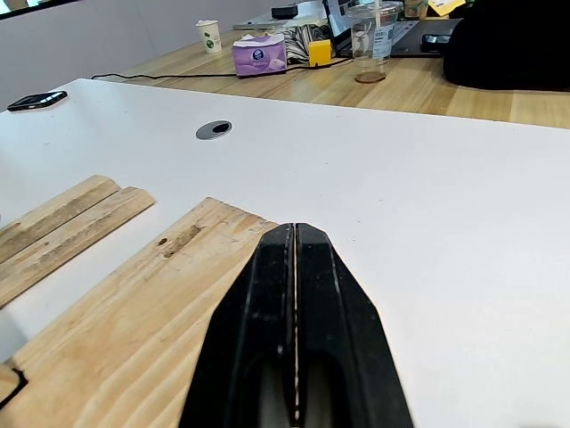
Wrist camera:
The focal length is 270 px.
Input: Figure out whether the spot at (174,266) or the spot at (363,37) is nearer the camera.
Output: spot at (174,266)
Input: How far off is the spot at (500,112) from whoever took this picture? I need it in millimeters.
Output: 399
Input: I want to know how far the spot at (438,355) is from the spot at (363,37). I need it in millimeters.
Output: 556
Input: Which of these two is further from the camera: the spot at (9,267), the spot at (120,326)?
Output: spot at (9,267)
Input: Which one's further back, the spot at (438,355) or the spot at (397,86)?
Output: spot at (397,86)
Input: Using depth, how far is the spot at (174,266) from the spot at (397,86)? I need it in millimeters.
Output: 524
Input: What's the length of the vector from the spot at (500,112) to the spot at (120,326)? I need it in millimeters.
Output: 529
